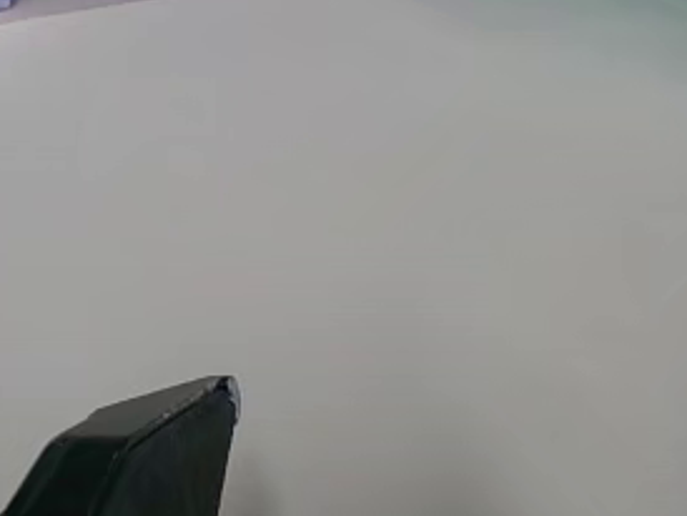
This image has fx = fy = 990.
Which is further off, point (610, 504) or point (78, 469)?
point (610, 504)

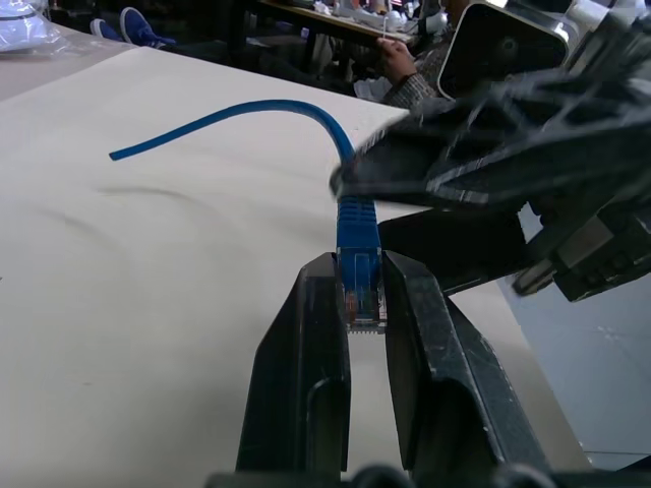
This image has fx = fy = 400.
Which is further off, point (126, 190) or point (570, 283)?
point (126, 190)

